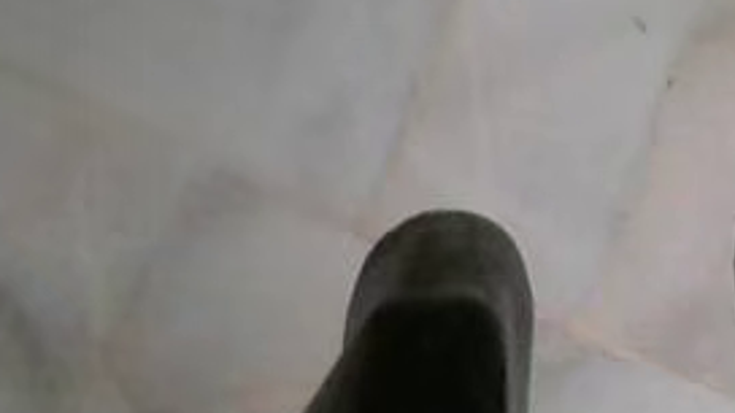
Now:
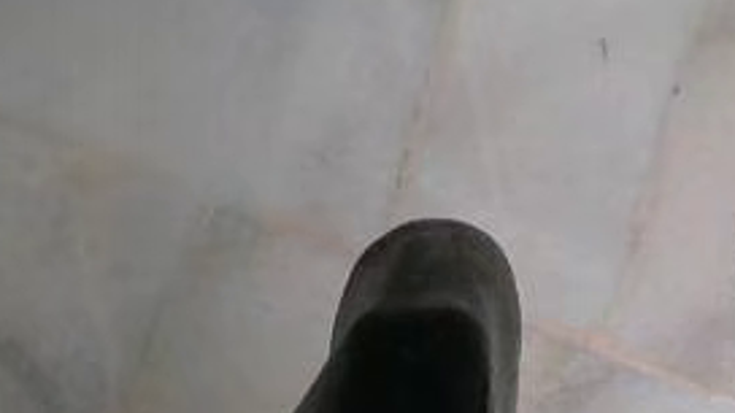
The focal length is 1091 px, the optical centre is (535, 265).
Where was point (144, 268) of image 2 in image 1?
[137, 224]
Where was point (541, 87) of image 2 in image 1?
[539, 73]
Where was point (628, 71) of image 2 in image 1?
[624, 62]
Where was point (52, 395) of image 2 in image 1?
[37, 342]
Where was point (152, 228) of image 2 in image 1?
[148, 185]
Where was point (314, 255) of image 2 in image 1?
[305, 221]
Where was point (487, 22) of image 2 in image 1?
[490, 7]
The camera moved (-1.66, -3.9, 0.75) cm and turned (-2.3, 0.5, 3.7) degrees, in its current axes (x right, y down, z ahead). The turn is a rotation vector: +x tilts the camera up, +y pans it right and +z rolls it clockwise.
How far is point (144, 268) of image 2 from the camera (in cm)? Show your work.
Match in image 1: (137, 224)
Lens distortion: small
Without the rotation = (137, 224) rotated by (2.3, -0.5, -3.7) degrees = (122, 206)
Disparity in y = 206 - 268 = -62 px
Pixels from centre = 206 - 265 = -59 px
Depth = (focal length × move down - pixels from centre × move ahead) / disparity = (1091 × (-3.9) - (-59) × 0.75) / (-62) = (-4254.9 - (-44.25)) / (-62) = -4210.65 / (-62) = 67.9 cm
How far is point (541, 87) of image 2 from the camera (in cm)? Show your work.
Match in image 1: (539, 73)
Lens distortion: small
Without the rotation = (539, 73) rotated by (2.3, -0.5, -3.7) degrees = (516, 28)
Disparity in y = 28 - 87 = -59 px
Pixels from centre = 28 - 265 = -237 px
Depth = (focal length × move down - pixels from centre × move ahead) / disparity = (1091 × (-3.9) - (-237) × 0.75) / (-59) = (-4254.9 - (-177.75)) / (-59) = -4077.15 / (-59) = 69.1 cm
